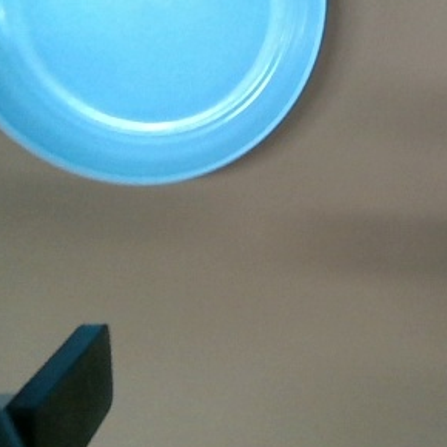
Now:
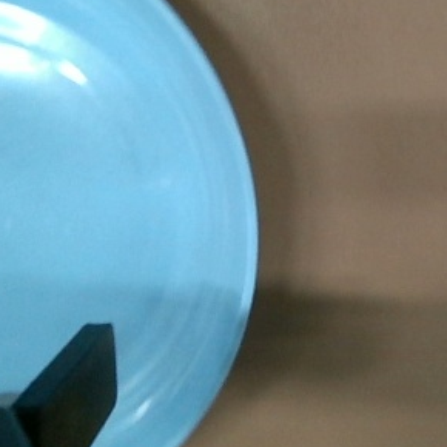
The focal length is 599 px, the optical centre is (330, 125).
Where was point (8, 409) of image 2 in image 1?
on the gripper
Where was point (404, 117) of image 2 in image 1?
out of view
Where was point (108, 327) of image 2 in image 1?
on the gripper
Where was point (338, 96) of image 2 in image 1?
out of view
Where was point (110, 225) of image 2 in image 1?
[229, 3]
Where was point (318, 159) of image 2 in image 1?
out of view
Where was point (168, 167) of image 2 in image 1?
out of view
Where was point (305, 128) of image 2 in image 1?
out of view
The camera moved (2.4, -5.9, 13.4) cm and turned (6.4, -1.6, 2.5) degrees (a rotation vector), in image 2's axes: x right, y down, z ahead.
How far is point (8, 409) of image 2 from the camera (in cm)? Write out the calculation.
Match in image 1: it moves with the camera, so can't triangulate
Depth by eye ≈ 11.1 cm
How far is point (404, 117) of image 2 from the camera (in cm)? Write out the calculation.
Match in image 1: out of view, so can't triangulate
Depth by eye ≈ 19.3 cm
